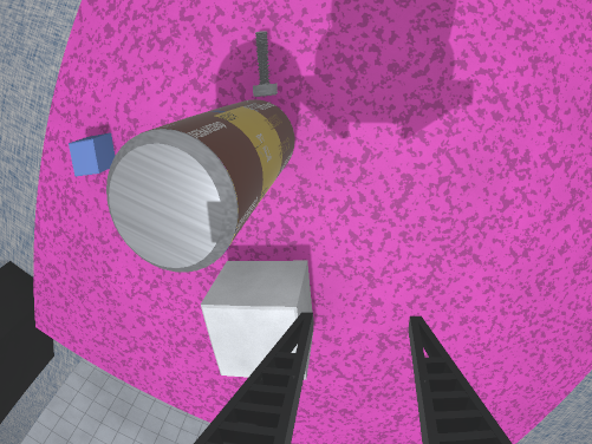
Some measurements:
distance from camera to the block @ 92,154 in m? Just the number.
0.243

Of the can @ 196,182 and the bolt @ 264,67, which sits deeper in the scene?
bolt

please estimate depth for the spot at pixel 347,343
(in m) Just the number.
0.301

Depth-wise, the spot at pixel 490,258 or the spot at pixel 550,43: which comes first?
spot at pixel 550,43

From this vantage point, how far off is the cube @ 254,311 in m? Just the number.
0.226

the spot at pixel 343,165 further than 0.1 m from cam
Yes

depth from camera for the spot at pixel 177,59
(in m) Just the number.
0.235

